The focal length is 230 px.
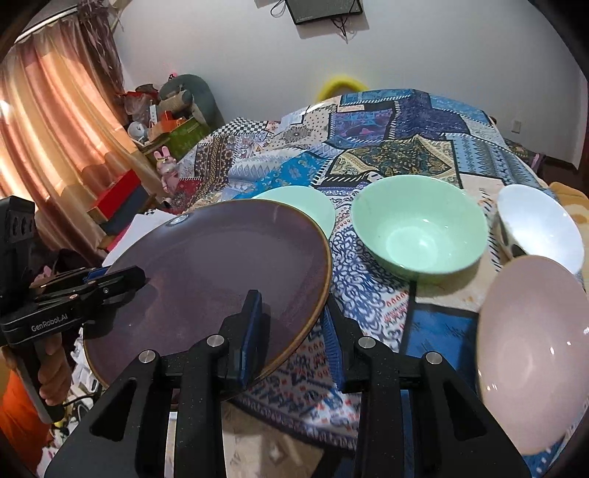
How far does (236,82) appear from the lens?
1252 millimetres

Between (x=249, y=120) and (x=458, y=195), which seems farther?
(x=249, y=120)

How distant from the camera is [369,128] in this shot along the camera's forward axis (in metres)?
0.482

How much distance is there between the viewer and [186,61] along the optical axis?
114.5 cm

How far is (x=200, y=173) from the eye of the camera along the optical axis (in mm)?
860

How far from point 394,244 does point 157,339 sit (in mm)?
239

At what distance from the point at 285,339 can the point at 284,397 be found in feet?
0.330

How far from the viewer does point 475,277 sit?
16.7 cm

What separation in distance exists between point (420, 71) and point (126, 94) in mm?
2136

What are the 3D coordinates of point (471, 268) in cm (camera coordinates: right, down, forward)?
(18.4, 2.5, 17.4)

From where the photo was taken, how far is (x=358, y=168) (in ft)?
1.203

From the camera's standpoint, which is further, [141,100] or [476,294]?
[141,100]

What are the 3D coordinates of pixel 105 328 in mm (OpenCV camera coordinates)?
(-140, 64, 124)

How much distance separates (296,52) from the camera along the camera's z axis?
40.01 inches

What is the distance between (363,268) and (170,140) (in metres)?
1.475

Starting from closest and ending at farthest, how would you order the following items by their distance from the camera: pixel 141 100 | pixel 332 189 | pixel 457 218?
pixel 457 218, pixel 332 189, pixel 141 100

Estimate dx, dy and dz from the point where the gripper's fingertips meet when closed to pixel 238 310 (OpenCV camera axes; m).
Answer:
(-0.032, 0.004, 0.004)

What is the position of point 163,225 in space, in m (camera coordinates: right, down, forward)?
(-0.127, -0.019, 0.205)

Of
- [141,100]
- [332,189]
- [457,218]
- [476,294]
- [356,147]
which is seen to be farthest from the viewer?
[141,100]

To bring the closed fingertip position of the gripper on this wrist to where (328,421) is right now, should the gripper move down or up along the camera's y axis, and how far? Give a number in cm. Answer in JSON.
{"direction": "down", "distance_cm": 9.6}

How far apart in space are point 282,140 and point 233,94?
1086 millimetres

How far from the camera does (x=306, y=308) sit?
0.108m

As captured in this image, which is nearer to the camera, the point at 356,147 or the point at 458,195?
the point at 458,195

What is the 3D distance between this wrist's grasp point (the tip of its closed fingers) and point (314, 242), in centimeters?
4.3

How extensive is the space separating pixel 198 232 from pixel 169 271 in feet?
0.151

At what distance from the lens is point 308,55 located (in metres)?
1.017

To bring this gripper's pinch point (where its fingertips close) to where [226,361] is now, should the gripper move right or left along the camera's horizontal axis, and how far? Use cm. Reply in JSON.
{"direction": "left", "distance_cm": 2.2}
